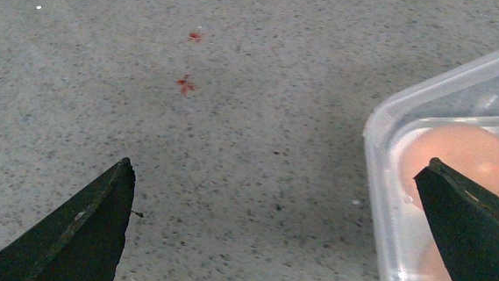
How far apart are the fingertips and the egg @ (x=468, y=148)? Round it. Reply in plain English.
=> Straight-line range from the fingertips to the egg @ (x=468, y=148): 9 centimetres.
